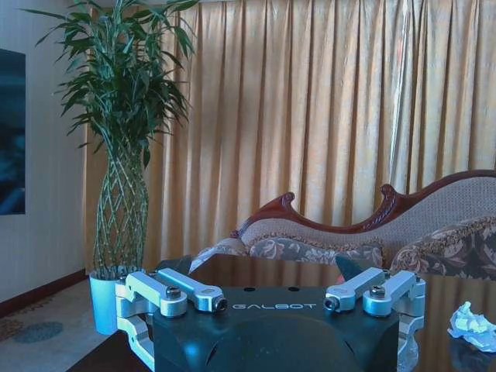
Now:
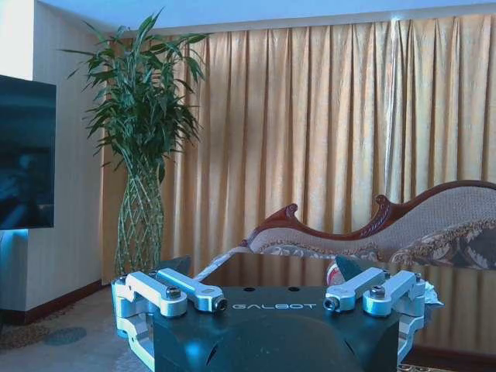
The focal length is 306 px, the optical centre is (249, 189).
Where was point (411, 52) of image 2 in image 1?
[424, 27]
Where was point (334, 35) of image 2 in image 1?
[339, 7]
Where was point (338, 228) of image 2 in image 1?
[338, 220]
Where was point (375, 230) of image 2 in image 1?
[379, 223]
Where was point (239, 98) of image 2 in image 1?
[233, 76]
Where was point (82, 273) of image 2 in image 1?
[63, 263]
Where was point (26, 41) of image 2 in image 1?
out of view
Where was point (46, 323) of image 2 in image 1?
[20, 317]
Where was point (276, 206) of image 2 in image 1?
[271, 195]
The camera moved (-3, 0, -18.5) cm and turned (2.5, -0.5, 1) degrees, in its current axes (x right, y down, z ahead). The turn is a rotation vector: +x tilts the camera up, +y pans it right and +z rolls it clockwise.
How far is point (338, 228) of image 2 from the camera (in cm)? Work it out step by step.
In image 1: (338, 220)
Lens distortion: small
Corrected for the turn = (338, 220) rotated by (-2.5, 0.5, -1) degrees = (342, 232)
Disparity in x = 342 - 338 = 4 px, too small to triangulate
Estimated depth ~ 246.4 cm
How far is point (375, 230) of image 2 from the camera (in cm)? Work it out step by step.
In image 1: (379, 223)
Lens distortion: small
Corrected for the turn = (379, 223) rotated by (-2.5, 0.5, -1) degrees = (384, 234)
Disparity in x = 384 - 375 = 9 px, too small to triangulate
Estimated depth ~ 190.6 cm
